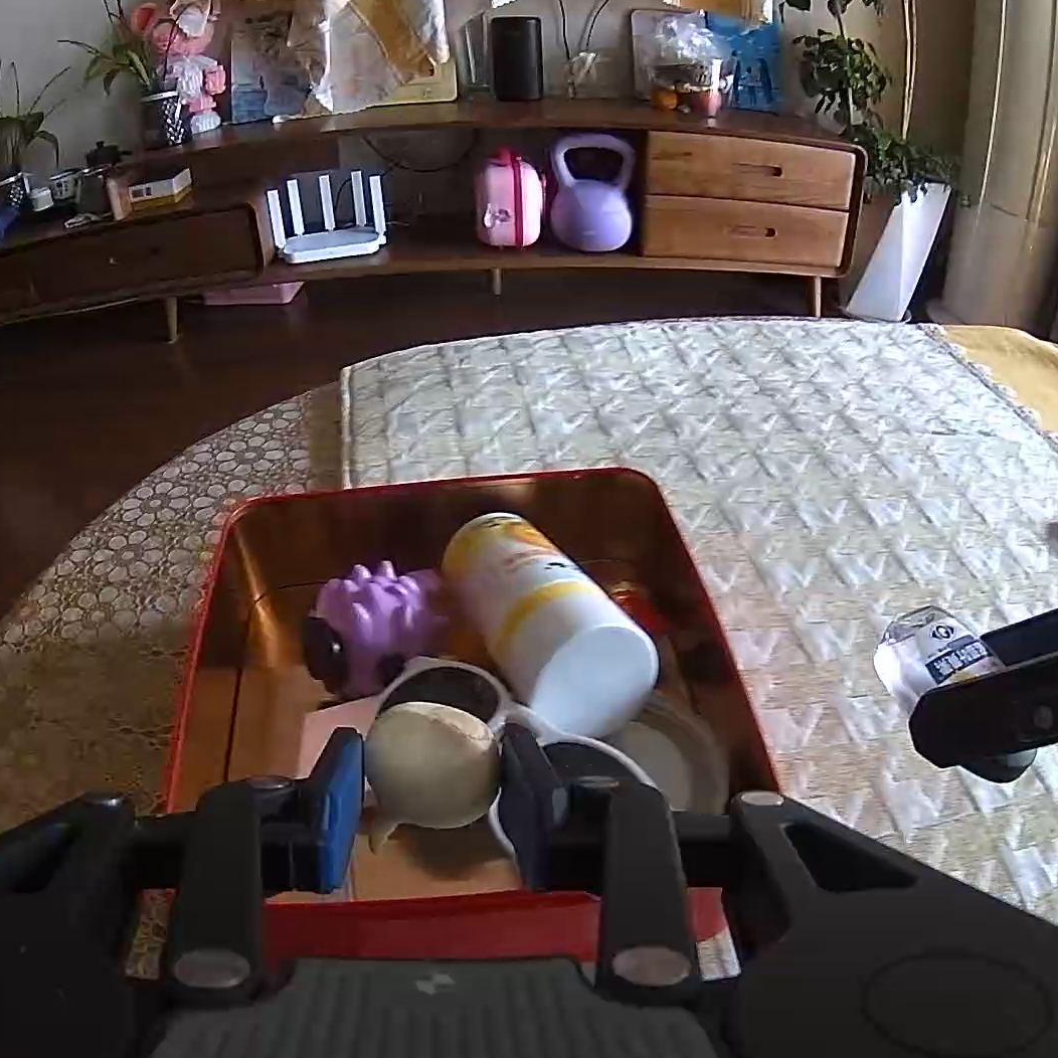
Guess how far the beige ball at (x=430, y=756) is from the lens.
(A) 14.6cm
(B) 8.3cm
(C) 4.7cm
(A) 14.6cm
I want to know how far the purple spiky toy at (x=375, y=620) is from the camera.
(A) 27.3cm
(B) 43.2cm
(A) 27.3cm
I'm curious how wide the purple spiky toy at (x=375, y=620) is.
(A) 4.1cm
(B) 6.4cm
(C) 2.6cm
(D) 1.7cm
(A) 4.1cm
